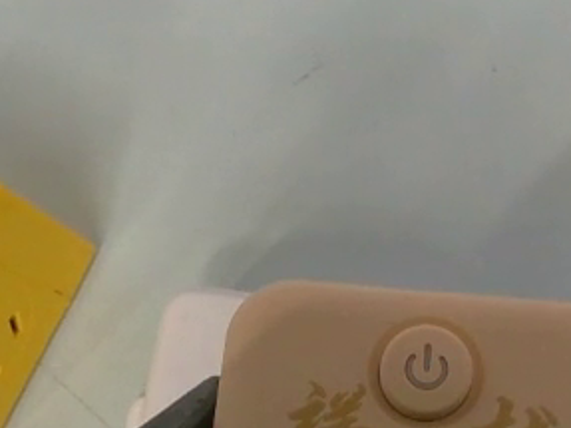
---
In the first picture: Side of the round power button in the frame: right.
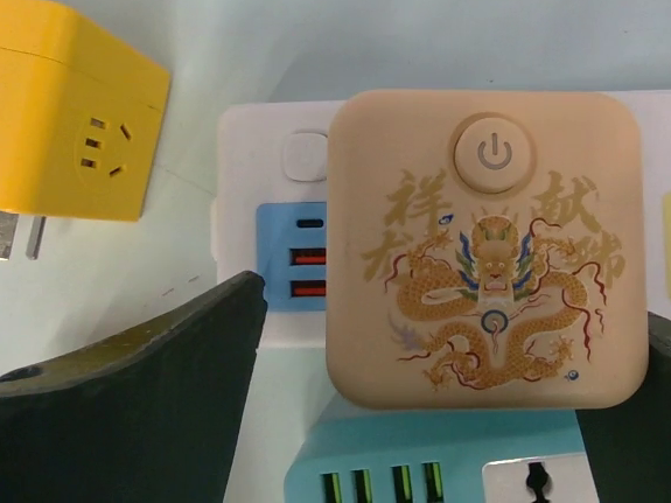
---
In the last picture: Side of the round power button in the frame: right.
